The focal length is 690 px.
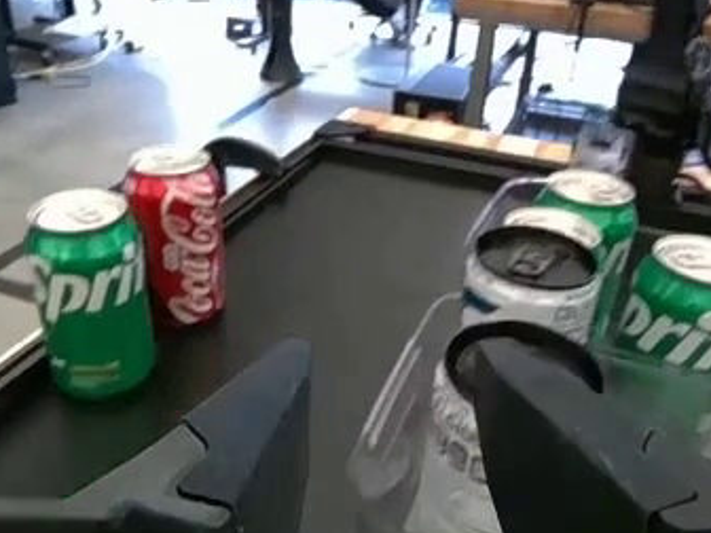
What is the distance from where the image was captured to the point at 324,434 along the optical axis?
0.445 meters

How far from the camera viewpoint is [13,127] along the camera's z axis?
12.203ft

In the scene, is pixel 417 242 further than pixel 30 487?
Yes

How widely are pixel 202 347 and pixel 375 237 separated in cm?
22.9

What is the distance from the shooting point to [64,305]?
0.413 meters

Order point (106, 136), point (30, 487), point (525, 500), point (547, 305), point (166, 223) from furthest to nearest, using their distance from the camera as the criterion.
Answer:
1. point (106, 136)
2. point (166, 223)
3. point (30, 487)
4. point (547, 305)
5. point (525, 500)

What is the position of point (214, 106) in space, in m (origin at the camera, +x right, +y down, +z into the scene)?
(-0.854, -0.965, 4.099)

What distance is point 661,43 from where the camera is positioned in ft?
2.083

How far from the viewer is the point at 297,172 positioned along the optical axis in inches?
31.73

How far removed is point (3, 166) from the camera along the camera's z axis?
3.288 metres

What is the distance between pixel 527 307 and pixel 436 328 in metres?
0.105

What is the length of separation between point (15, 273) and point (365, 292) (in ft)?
7.246

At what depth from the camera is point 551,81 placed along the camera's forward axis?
3.418 m

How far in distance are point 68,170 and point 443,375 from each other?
336.6cm

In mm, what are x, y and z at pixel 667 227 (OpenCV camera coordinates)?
(326, -41, 725)

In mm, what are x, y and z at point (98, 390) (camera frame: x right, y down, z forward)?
(-172, 82, 452)

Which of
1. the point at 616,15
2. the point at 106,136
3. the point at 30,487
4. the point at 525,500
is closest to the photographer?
the point at 525,500

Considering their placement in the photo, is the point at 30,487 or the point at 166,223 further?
the point at 166,223

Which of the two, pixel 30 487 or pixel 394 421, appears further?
pixel 30 487

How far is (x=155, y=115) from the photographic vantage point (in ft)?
12.902

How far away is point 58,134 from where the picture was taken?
3.669 m

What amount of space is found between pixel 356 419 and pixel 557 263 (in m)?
0.200

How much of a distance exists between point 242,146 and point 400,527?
0.574 metres
